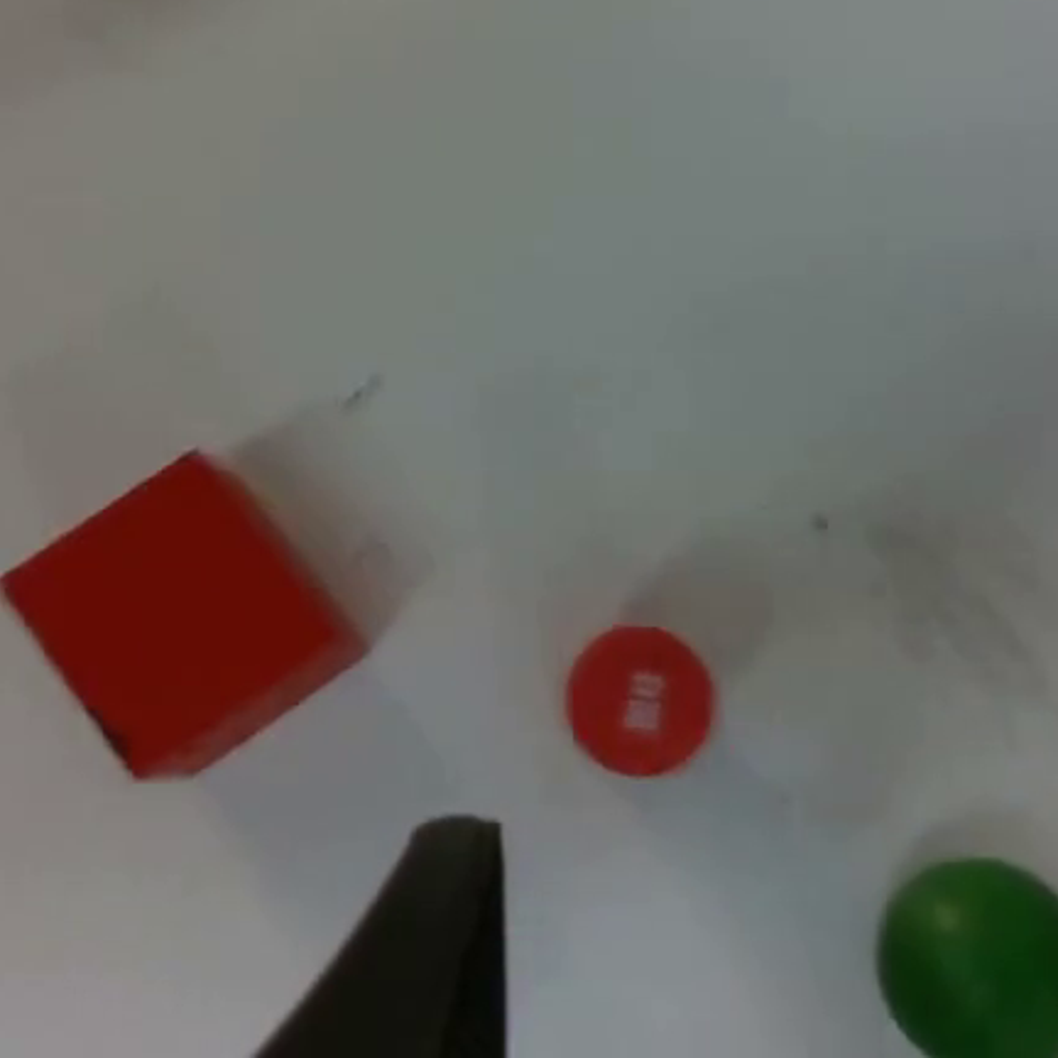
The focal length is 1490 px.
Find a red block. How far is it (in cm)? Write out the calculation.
Location: (184, 623)
Edge pixels: (106, 509), (261, 726)
Size in the image = √((261 − 106)² + (726 − 509)²) = 267 px
Actual size ≈ 5.6 cm
Distance from the camera = focal length × actual size ÷ size in the image = 1490 × 5.6 ÷ 267 = 31.3 cm
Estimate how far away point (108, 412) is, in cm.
35.7
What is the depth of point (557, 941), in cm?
33.8
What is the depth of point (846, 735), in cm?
34.7
